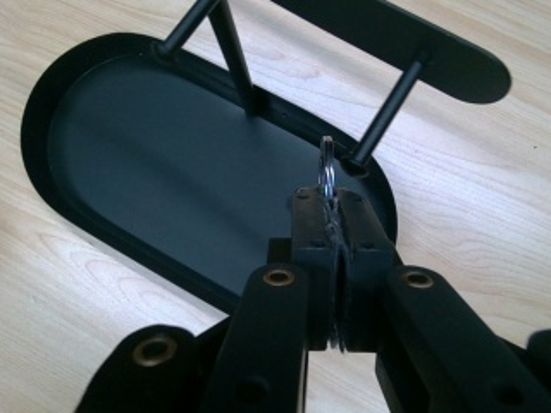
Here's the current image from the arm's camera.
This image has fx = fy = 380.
the spot at pixel 140,19 z-depth: 325 mm.
depth of the spot at pixel 458,164: 290 mm.
closer one (the spot at pixel 334,19, the spot at pixel 467,279): The spot at pixel 334,19.
the oval tray seen at 155,155–the spot at pixel 458,164 distance: 243 mm.
the spot at pixel 467,279 ↔ the spot at pixel 140,19 distance: 343 mm.
